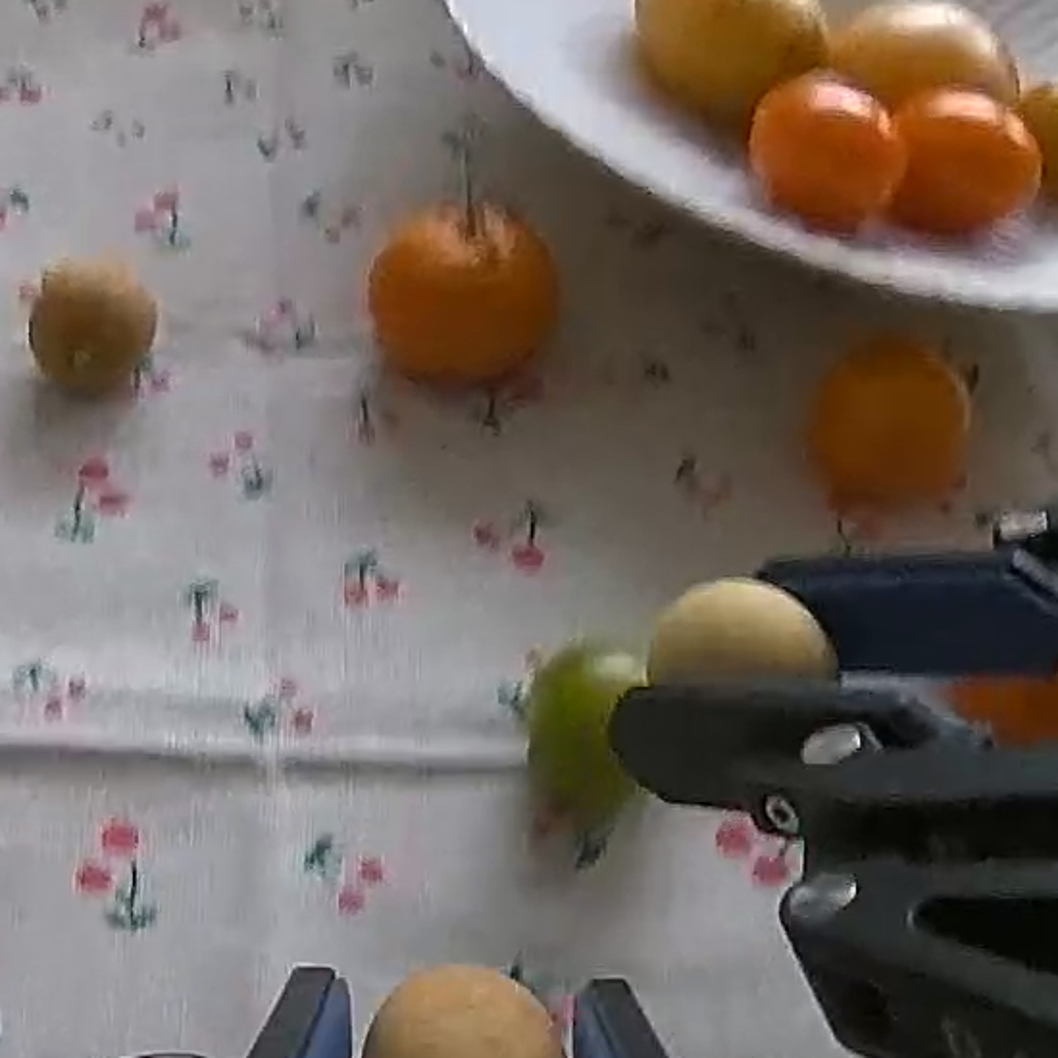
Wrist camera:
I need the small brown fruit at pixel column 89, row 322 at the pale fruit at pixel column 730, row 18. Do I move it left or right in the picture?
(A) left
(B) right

(B) right

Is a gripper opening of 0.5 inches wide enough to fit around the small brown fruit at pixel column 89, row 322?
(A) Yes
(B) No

(B) No

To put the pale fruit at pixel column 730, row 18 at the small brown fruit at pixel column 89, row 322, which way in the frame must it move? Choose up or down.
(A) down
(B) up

(A) down

